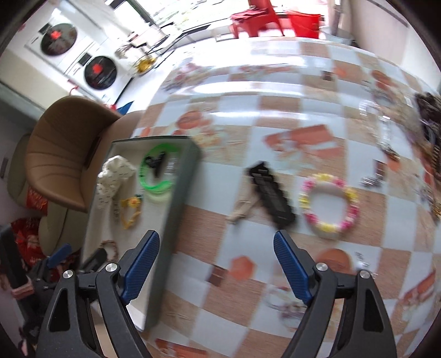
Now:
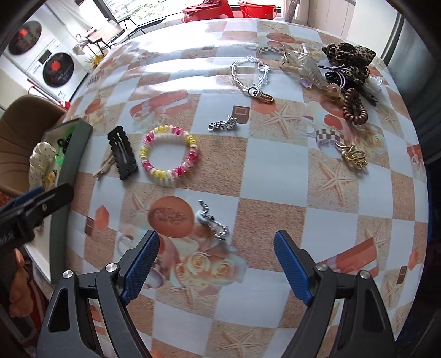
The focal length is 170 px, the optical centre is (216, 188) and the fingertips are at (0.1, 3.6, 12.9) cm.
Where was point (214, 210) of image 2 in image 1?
[366, 259]
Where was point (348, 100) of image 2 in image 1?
[436, 159]
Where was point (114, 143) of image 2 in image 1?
[261, 182]
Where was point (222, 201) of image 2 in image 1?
[373, 251]
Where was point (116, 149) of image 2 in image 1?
[266, 191]
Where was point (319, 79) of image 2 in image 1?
[420, 136]
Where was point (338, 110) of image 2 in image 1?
[429, 166]
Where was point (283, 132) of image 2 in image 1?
[404, 190]
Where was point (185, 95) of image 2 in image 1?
[329, 137]
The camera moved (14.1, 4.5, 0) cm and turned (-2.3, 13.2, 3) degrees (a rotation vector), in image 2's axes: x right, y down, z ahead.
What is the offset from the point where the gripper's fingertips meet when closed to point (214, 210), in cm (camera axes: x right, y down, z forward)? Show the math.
Match in image 1: (366, 259)
Lens distortion: too large to triangulate
Depth by eye ≈ 15.9 cm
Right of the camera = (x - centre x) × depth / focal length = (214 - 216) × 15.9 / 170 = -0.2 cm
Down from the camera = (y - centre y) × depth / focal length = (210 - 188) × 15.9 / 170 = 2.1 cm
From the fingertips = (right, down, depth) - fingertips = (-0.2, 2.1, 15.9) - (0.1, 3.6, 12.9) = (-0.3, -1.5, 3.0) cm
Would the fingertips close on that exact spot? no
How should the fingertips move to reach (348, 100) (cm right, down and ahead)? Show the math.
Match in image 1: (436, 159)
Lens distortion: large, but it has little effect on this depth
Corrected for the turn = (436, 159) rotated by (2.3, -13.2, -3) degrees = (354, 151)
Shift in y = 151 - 100 = 51 px
Pixels from centre = 151 - 188 = -37 px
Depth = (focal length × move down - pixels from centre × move ahead) / shift = (170 × 4.5 - (-37) × 0) / 51 = (765 - 0) / 51 = 765 / 51 = 15.0 cm
Right of the camera ≈ 17.5 cm
Down from the camera ≈ -11.5 cm
From the fingertips = (right, down, depth) - fingertips = (17.5, -11.5, 15.0) - (0.1, 3.6, 12.9) = (17.4, -15.1, 2.1) cm
Would the fingertips close on that exact spot? no
